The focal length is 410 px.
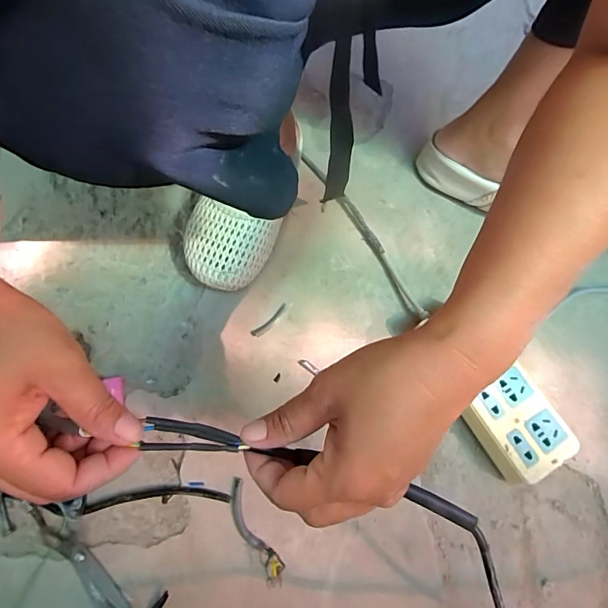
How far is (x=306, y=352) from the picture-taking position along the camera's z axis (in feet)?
1.511

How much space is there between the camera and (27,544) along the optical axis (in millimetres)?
380

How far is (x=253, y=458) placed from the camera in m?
0.245

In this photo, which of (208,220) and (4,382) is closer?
(4,382)

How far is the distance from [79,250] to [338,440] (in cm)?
44.3

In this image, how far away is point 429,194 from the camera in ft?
1.856

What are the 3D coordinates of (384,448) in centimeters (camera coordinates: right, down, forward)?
(3.9, 7.1, 20.0)

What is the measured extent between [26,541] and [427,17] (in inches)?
25.38

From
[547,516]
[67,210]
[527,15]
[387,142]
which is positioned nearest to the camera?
[547,516]

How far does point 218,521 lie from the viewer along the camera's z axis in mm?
387

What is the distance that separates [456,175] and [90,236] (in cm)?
47.8

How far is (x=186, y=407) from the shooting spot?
1.407ft

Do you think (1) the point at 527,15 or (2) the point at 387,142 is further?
(1) the point at 527,15

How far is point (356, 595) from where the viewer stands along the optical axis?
37.1 centimetres

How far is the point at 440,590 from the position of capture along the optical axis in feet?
1.251

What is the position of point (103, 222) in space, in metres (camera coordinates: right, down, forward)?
(-0.259, -0.106, 0.530)

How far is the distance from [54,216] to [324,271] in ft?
1.159

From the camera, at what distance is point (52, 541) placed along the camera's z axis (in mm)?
373

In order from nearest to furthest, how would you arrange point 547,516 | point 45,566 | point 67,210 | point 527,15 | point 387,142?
point 45,566 → point 547,516 → point 67,210 → point 387,142 → point 527,15

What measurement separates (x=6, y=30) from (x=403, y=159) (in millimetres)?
528

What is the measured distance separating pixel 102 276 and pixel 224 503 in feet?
0.981

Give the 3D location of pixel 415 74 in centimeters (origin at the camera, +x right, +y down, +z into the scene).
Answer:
(17.3, -35.7, 63.9)

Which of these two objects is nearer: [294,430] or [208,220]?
[294,430]
